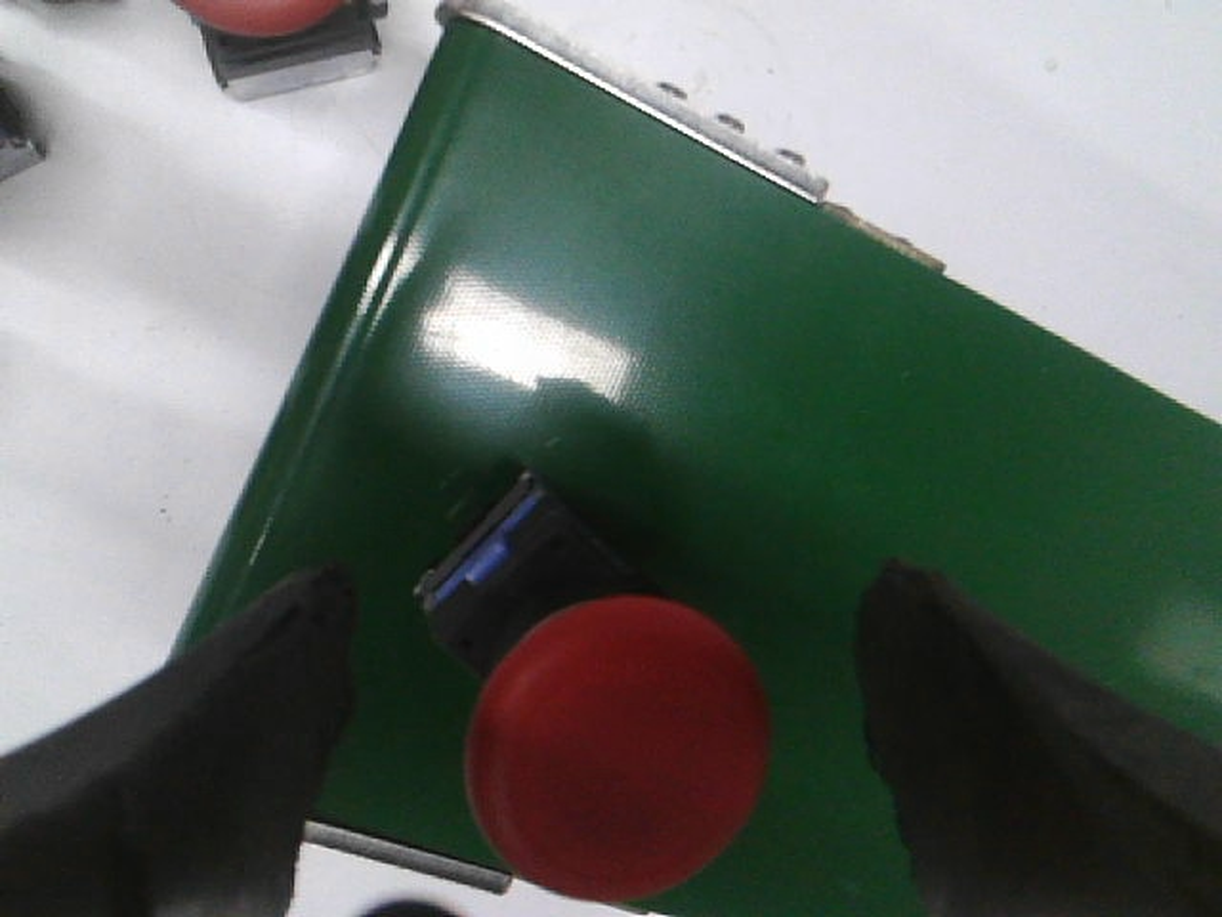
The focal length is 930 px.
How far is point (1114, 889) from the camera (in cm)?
7.0
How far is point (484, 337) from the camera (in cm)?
17.7
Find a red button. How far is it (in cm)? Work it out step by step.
Pixel: (617, 740)
Edge pixels: (506, 860), (728, 639)
Size in the image = √((728 - 506)² + (860 - 639)²) = 313 px
Real size ≈ 4.0 cm
Depth = focal length · real size / size in the image = 930 · 4.0 / 313 = 11.9 cm
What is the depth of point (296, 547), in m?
0.17
